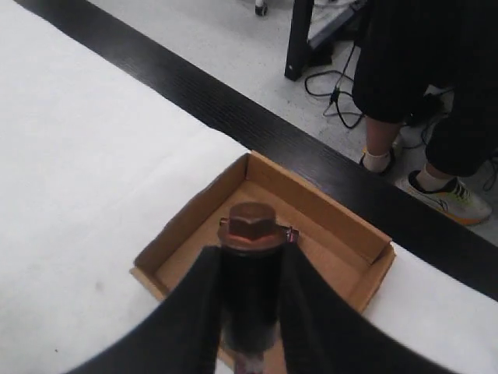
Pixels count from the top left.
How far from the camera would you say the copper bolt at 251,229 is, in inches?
Approx. 4.1 inches
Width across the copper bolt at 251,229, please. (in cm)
Approx. 1.7 centimetres
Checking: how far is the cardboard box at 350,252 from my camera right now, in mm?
Approx. 344 millimetres
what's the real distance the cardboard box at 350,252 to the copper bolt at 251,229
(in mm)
Approx. 263 millimetres
